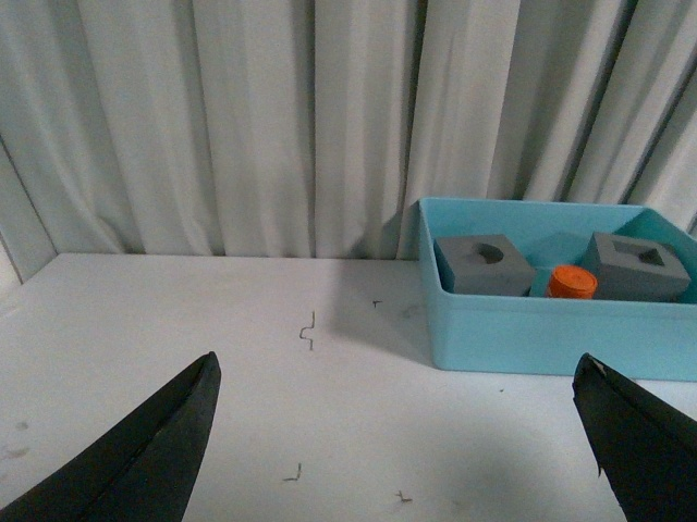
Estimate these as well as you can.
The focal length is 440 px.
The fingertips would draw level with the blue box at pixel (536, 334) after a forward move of twenty-six centimetres.
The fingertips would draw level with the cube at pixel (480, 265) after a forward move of thirty-four centimetres.
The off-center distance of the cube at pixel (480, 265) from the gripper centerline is fourteen centimetres right.
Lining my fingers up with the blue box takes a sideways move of seventeen centimetres right.
